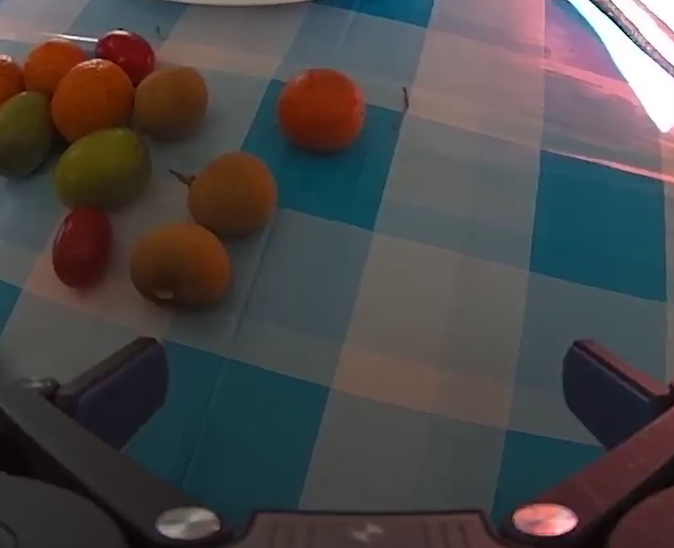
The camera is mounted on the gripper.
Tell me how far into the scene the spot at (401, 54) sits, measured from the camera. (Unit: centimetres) 25.4 centimetres
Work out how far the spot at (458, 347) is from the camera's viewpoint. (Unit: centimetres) 19.5 centimetres
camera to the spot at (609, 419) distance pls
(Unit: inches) 4.3 inches
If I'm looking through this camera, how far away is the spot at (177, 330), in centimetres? 19.2 centimetres
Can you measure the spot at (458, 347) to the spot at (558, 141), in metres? 0.103 metres
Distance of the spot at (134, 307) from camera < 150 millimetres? No
